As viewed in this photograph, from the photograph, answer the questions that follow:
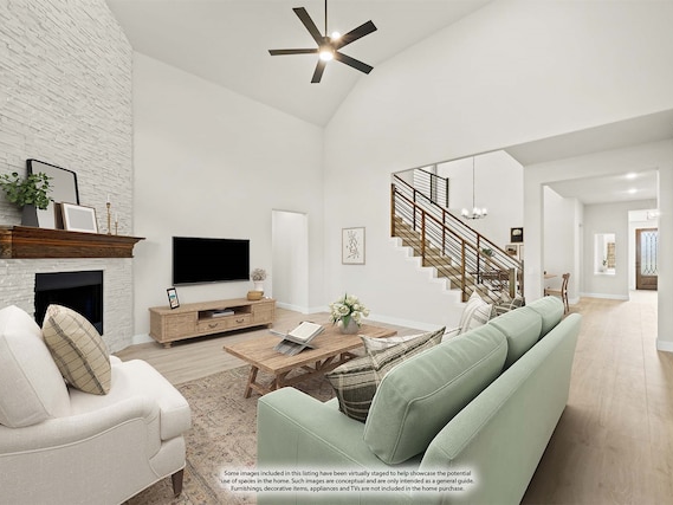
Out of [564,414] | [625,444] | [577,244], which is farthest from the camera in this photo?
[577,244]

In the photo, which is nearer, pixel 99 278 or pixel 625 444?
pixel 625 444

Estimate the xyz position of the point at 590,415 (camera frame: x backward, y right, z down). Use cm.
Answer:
(-242, 197, 126)

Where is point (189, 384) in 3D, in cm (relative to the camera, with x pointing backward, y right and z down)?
(-307, -137, 124)

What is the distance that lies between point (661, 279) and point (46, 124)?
23.5 ft

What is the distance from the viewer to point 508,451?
1176 millimetres

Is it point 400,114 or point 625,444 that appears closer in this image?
point 625,444

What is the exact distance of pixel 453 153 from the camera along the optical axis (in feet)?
16.0

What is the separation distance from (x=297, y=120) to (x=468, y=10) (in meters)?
3.50

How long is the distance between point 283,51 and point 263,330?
3929 mm

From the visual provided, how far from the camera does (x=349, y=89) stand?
21.3 ft

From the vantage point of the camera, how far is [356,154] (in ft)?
21.0

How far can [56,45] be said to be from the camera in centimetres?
336

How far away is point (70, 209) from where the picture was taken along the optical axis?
342 cm

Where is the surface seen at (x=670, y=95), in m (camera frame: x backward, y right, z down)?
(-3.16, 3.41, -1.61)

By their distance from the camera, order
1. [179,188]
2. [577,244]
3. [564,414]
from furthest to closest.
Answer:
[577,244] → [179,188] → [564,414]

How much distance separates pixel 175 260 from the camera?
4940mm

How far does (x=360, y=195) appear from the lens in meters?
6.31

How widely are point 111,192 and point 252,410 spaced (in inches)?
132

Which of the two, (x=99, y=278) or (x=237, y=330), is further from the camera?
(x=237, y=330)

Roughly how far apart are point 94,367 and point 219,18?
15.8 ft

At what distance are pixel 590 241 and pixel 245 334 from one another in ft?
32.7

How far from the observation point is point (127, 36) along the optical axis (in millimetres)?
4418
